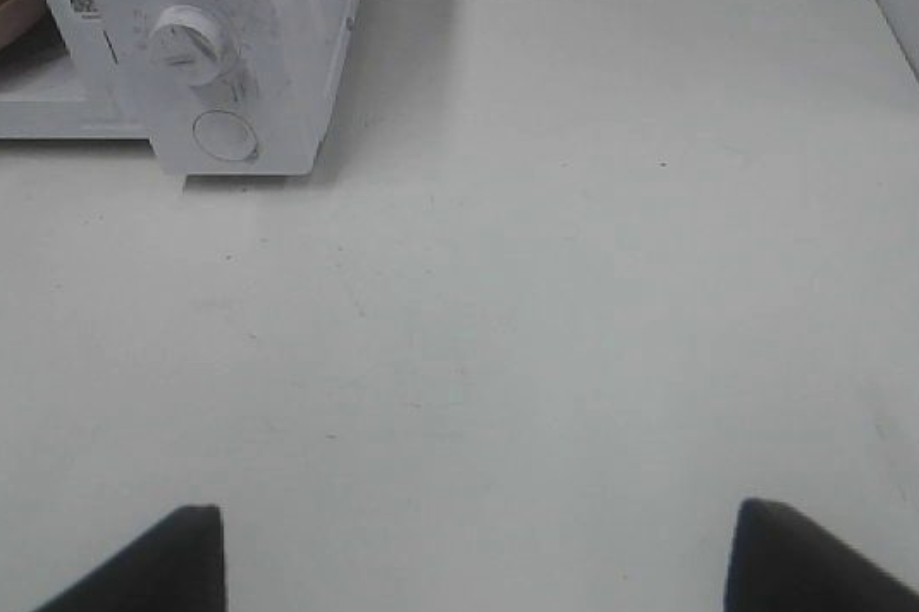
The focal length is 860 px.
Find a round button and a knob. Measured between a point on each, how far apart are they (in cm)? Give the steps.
Round button: pixel (222, 134), depth ≈ 50.5 cm
Knob: pixel (188, 40), depth ≈ 43.8 cm
Offset across the image ≈ 3.2 cm
Depth offset = 50.5 − 43.8 = 6.7 cm
Total distance = √(offset across the image² + depth offset²) = √(3.2² + 6.7²) = 7.4 cm
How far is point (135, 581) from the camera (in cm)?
9.3
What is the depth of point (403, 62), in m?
0.631
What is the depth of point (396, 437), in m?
0.424
